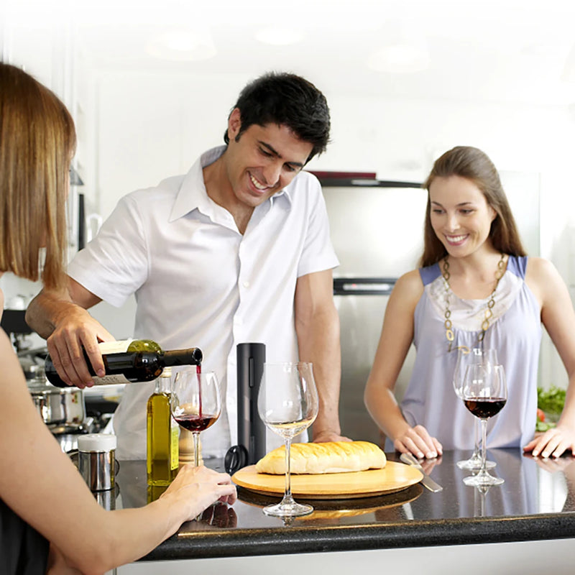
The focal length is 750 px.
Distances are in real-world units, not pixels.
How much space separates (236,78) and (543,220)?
6.22 ft

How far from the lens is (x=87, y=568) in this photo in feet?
3.39

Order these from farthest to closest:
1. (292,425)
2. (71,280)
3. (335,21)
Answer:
(335,21)
(71,280)
(292,425)

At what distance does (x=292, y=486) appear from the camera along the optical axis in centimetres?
135

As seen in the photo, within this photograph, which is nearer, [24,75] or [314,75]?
[24,75]

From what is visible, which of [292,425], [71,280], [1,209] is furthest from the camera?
[71,280]

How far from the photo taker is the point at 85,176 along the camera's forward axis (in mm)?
3846

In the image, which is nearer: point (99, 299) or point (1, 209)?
point (1, 209)

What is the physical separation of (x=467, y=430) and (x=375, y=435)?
1651 mm

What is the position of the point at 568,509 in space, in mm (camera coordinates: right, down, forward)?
(472, 372, 1264)

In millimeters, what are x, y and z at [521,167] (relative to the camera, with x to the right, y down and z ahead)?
(1333, -682, 4289)

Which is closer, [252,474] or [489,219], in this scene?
[252,474]

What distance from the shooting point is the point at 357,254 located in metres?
3.82

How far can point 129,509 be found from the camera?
1.09 metres

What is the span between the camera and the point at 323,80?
13.6ft

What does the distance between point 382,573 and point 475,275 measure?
4.11 ft

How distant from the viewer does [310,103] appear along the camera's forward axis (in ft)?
6.20

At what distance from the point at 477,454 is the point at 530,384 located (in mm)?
593

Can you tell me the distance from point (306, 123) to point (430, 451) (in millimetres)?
849

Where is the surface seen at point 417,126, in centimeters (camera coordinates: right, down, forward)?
(72, -90, 418)

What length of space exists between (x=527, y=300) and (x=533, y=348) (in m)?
0.14

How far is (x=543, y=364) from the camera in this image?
4.27 meters

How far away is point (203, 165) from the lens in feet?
7.05
